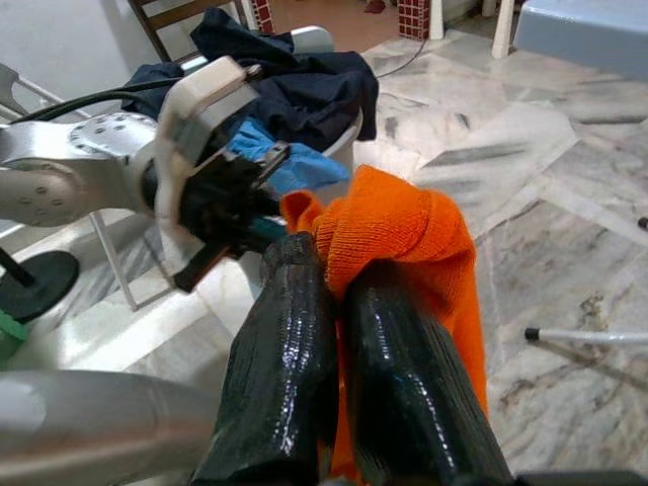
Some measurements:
**Camera-to-point at 218,320 range? A rough figure will do. Tell me briefly.**
Approximately 115 centimeters.

**Tell me the distance between the camera and the point at 599,308. A rough figure will do. Tell me briefly.**
Maybe 94 centimeters.

**Could you estimate how far the point at 178,370 is from the camera? A rough figure will do. Tell me briefly.**
About 106 centimeters from the camera.

**is the point at 117,350 nearer to camera compared to the point at 232,203
(yes/no)**
No.

**Depth check: which is nearer the camera, the point at 73,368 or the point at 390,214? Answer in a sentence.**
The point at 390,214 sits closer.

